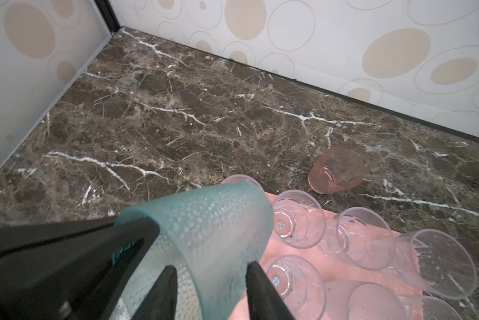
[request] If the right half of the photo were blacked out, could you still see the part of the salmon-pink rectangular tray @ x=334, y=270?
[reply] No
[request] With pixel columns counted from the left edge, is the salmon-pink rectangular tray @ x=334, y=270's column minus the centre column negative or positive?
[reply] Positive
